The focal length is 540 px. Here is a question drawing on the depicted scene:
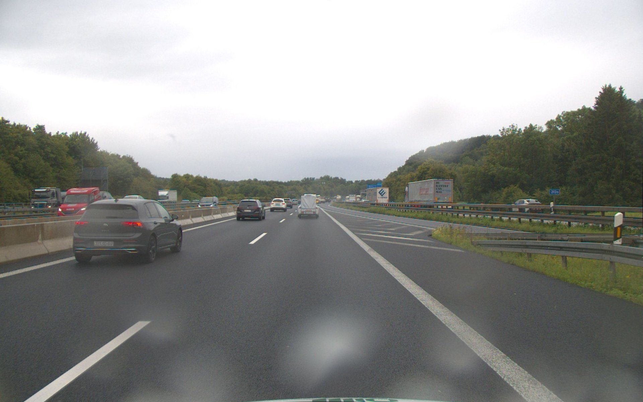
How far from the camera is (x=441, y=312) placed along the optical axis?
7.41m

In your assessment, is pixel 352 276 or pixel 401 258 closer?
pixel 352 276

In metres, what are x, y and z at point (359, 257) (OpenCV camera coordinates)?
(0.90, 1.54, 14.70)

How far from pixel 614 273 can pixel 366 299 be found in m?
5.05

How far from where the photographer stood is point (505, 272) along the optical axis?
11649mm

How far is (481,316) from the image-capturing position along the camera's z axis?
717 centimetres

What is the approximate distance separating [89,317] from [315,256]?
8077mm

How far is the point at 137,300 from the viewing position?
8054 mm

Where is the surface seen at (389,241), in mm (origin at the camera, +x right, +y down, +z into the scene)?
(2342, 1555, 20194)

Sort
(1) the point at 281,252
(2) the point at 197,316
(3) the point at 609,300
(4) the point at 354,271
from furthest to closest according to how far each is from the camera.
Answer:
(1) the point at 281,252 → (4) the point at 354,271 → (3) the point at 609,300 → (2) the point at 197,316

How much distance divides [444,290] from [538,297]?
1.54m

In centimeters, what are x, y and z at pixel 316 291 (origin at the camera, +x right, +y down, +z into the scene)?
(-17, 150, 901)

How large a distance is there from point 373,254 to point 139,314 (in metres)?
9.12

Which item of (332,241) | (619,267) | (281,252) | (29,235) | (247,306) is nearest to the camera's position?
(247,306)

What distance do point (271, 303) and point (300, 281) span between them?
2.14 meters

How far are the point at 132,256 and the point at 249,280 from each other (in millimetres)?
3036

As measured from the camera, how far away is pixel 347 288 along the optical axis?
9230 millimetres

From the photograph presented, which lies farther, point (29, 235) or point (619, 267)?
point (29, 235)

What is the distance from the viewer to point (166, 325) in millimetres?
6568

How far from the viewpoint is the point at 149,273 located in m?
11.1

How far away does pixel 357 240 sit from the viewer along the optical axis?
801 inches

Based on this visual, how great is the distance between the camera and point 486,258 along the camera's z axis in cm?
1453

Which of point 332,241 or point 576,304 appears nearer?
point 576,304
